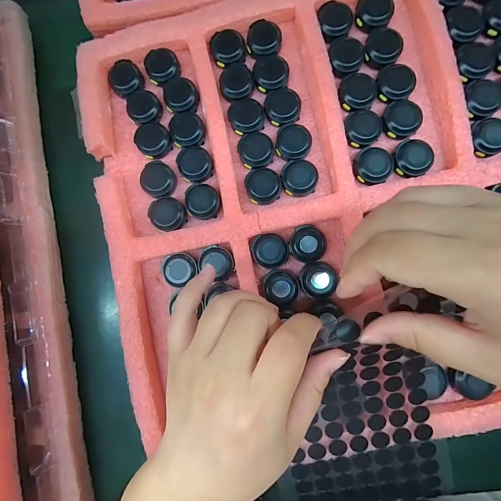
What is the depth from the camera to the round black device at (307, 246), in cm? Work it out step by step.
Edge pixels: (308, 224), (308, 263)
Real size across the line of sight ~ 3.2 cm
Size in pixels = 263 - 224 = 39 px
Focal length ~ 280 px
Depth = focal length * real size / size in pixels = 280 * 3.2 / 39 = 23.0 cm
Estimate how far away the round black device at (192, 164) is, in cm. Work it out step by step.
Edge pixels: (176, 164), (213, 164)
Real size across the line of sight ~ 3.2 cm
Size in pixels = 213 - 176 = 37 px
Depth = focal length * real size / size in pixels = 280 * 3.2 / 37 = 24.2 cm
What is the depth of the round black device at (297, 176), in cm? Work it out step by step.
Edge pixels: (280, 178), (318, 178)
Real size across the line of sight ~ 3.2 cm
Size in pixels = 318 - 280 = 38 px
Depth = focal length * real size / size in pixels = 280 * 3.2 / 38 = 23.6 cm
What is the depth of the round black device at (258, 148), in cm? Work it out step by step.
Edge pixels: (255, 131), (255, 169)
Real size across the line of sight ~ 3.2 cm
Size in pixels = 169 - 131 = 38 px
Depth = focal length * real size / size in pixels = 280 * 3.2 / 38 = 23.6 cm
